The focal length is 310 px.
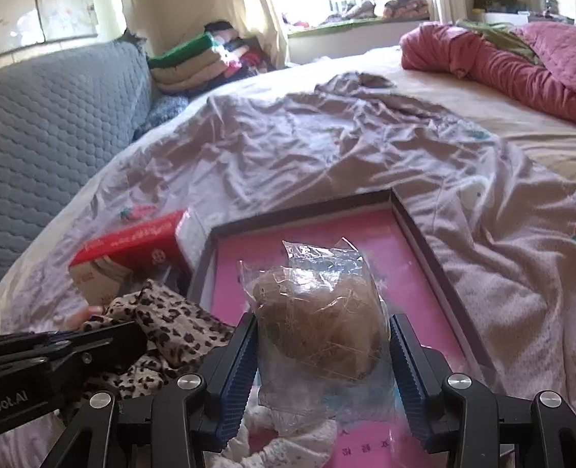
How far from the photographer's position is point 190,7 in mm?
2176

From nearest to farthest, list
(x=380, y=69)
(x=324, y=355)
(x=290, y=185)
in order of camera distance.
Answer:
(x=324, y=355) < (x=290, y=185) < (x=380, y=69)

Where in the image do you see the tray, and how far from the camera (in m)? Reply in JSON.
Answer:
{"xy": [423, 242], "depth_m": 0.272}

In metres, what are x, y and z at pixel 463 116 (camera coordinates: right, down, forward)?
(0.372, -0.260, 0.572)

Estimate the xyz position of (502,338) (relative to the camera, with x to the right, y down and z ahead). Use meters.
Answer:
(0.158, 0.079, 0.187)

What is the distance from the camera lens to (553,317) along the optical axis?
0.579ft

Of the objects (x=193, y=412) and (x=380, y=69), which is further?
(x=380, y=69)

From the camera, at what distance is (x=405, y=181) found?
0.394m

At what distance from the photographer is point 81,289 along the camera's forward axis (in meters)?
0.337

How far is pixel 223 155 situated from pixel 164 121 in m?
0.915

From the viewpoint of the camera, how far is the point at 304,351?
0.317 feet

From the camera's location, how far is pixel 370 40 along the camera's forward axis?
8.184ft

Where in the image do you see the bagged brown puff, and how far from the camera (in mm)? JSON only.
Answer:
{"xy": [316, 314], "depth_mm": 99}

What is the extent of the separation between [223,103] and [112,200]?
1.289 ft

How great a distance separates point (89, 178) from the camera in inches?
39.04

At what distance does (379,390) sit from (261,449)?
12.7cm

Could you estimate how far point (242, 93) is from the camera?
1.329 metres

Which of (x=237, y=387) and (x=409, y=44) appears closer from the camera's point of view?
(x=237, y=387)

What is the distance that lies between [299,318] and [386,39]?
315.1 centimetres
